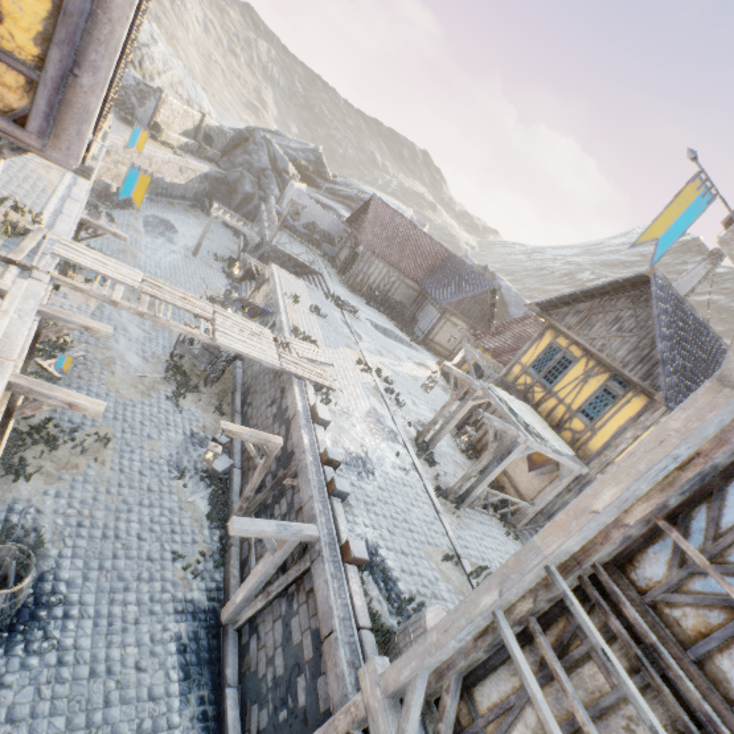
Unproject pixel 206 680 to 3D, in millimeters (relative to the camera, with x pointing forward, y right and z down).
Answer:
(7877, -3106, 6064)

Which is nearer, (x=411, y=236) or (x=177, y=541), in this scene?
(x=177, y=541)

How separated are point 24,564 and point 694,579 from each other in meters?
10.3

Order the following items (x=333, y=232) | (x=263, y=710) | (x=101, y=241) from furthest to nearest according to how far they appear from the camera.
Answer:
(x=333, y=232), (x=101, y=241), (x=263, y=710)

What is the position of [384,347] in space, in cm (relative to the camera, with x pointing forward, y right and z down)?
(2293, 89, -105)

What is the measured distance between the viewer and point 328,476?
32.1 feet

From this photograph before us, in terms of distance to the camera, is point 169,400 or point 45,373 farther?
point 169,400

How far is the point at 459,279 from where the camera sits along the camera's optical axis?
2985 cm

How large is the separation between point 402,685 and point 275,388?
10411 millimetres

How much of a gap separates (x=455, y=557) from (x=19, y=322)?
10777 mm

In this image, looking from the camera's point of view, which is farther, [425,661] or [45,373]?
[45,373]

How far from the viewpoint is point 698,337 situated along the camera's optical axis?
14.5 metres

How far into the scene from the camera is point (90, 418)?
37.7ft

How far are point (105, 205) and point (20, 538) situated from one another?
22556 millimetres

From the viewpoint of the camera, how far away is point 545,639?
15.2 ft

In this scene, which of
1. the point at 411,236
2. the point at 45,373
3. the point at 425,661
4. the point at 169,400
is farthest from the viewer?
the point at 411,236

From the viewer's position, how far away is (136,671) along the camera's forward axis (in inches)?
290

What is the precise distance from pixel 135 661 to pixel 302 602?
3.18 meters

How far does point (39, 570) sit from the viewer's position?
781 cm

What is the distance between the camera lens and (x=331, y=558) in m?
7.92

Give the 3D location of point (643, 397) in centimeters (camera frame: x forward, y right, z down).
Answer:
(1302, 840, 94)

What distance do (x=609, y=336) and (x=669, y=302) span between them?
1.93m

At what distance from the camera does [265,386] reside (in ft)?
49.2
